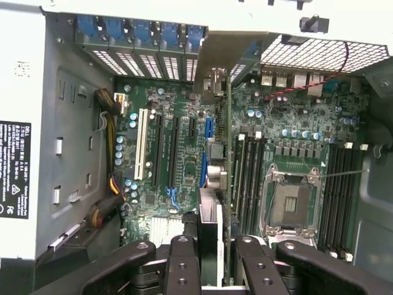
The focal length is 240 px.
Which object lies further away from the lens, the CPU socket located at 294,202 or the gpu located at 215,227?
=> CPU socket
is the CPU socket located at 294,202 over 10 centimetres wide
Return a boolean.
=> false
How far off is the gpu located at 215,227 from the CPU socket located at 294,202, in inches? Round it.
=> 9
